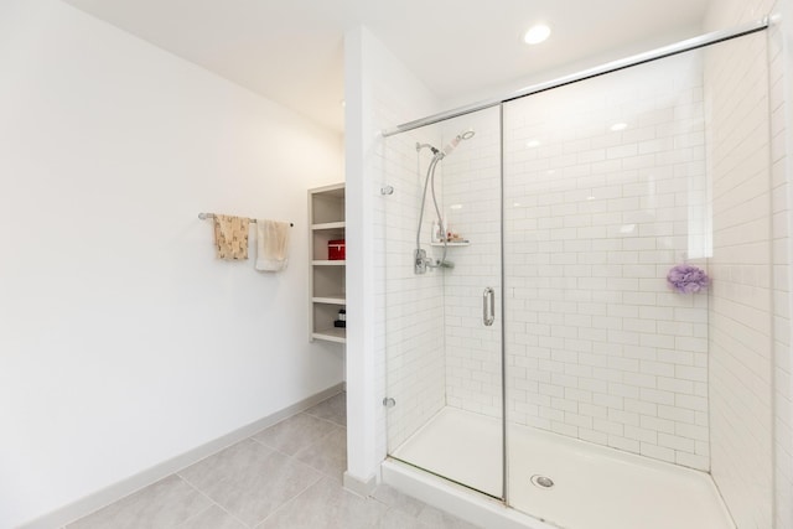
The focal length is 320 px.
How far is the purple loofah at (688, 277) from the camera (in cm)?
173.5
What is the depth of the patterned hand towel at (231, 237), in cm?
215.2
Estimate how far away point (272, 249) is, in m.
2.41
